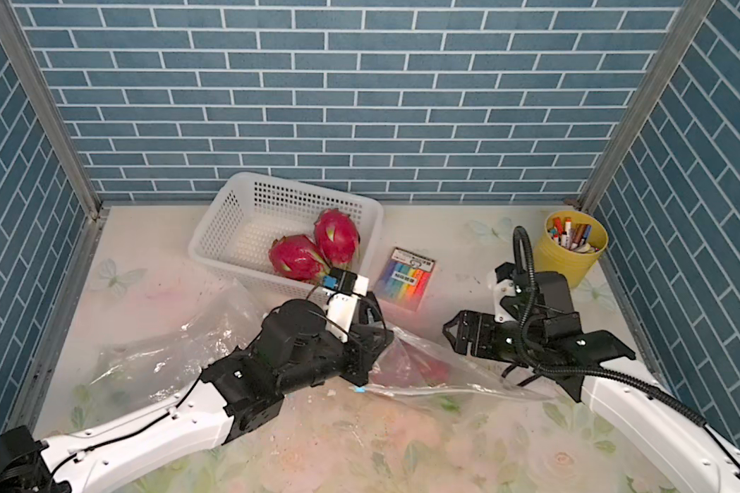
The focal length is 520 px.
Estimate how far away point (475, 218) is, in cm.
121.9
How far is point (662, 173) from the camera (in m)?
1.012
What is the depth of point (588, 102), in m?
1.064
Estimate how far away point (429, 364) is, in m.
0.817
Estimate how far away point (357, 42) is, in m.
0.959
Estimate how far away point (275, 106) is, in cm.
106.6
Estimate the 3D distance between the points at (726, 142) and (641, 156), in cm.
22.8
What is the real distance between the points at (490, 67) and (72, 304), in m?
0.965
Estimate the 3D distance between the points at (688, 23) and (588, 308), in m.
0.549
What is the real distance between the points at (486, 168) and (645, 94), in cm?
33.1
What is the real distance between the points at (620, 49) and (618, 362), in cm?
68.6
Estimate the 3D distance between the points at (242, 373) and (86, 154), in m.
0.800
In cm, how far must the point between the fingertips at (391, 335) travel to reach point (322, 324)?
18.9
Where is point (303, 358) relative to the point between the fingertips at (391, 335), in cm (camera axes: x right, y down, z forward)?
-12.2, 0.3, -14.9
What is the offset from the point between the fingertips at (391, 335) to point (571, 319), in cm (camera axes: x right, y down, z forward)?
21.2, -3.6, -9.8
